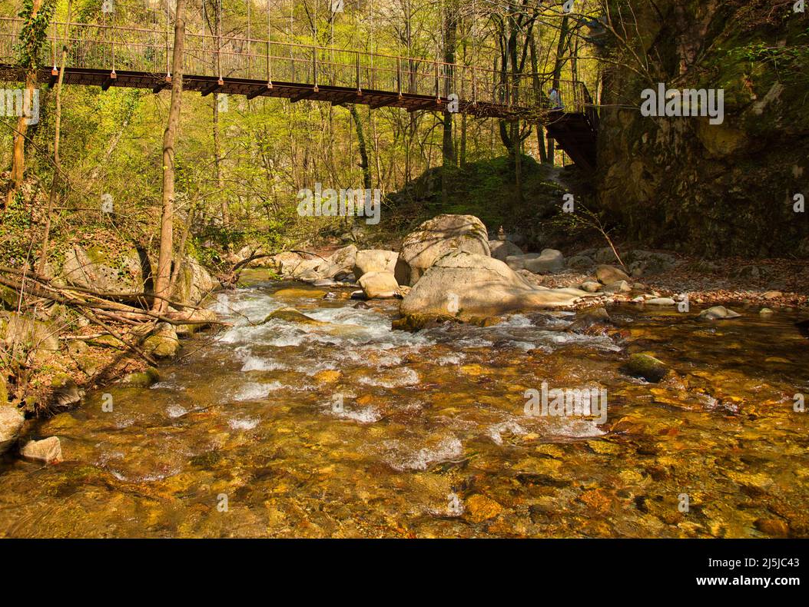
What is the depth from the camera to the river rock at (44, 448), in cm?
372.1
